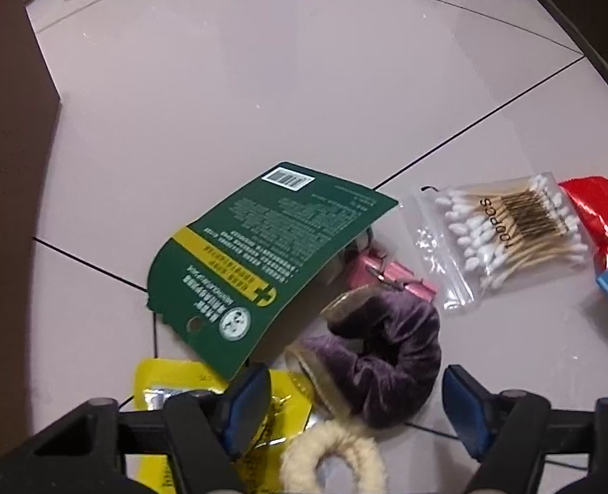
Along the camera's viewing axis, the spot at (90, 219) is 24 centimeters out.
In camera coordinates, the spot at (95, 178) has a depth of 26 centimeters.
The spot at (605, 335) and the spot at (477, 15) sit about 32 centimeters from each other.
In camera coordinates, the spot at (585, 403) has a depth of 19 centimeters.
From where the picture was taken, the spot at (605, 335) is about 21 centimeters away.
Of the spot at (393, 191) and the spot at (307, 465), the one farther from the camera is the spot at (393, 191).
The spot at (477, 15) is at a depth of 37 centimeters.
